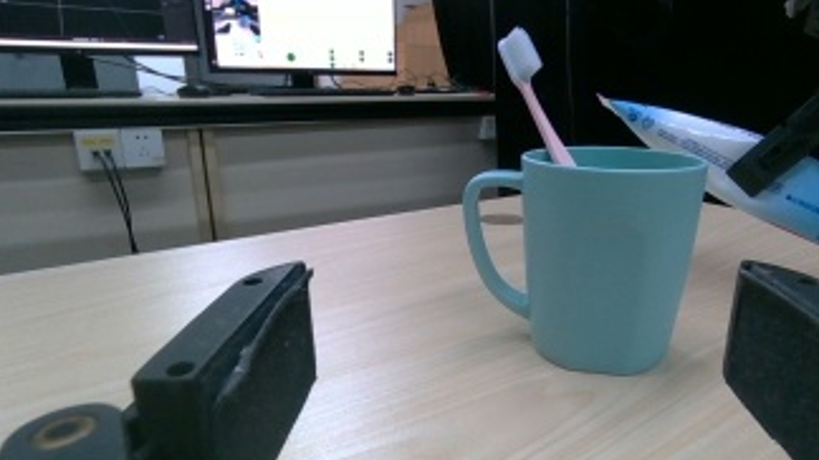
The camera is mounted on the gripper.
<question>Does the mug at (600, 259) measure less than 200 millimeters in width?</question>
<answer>yep</answer>
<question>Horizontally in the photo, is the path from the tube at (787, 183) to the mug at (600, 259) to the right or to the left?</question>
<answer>left</answer>
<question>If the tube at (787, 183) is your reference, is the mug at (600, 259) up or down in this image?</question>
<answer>down</answer>
